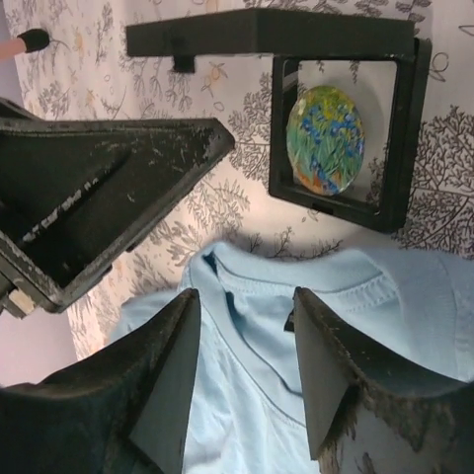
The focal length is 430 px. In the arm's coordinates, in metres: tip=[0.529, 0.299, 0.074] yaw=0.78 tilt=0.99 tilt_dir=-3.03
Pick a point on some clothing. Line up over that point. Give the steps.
Clothing: at (470, 316)
Going straight down, the gripper lands at: (338, 260)
Offset right in the image ≈ 0.057 m
Offset up in the image ≈ -0.004 m
Image right, in the arm's axes = (cos(yaw), sin(yaw)) = (cos(0.78), sin(0.78)) = (0.711, 0.703)
Image up, in the arm's axes = (-sin(yaw), cos(yaw)) = (-0.703, 0.711)
Move = offset right × image right + offset up × image up = 0.057 × (0.711, 0.703) + (-0.004) × (-0.703, 0.711) = (0.043, 0.037) m
Target = tip + move = (0.529, 0.299) + (0.043, 0.037) = (0.572, 0.336) m
Distance to move = √(0.043² + 0.037²) = 0.057 m
Lined up before moving (within 0.02 m)? 0.057 ≥ 0.02, so no
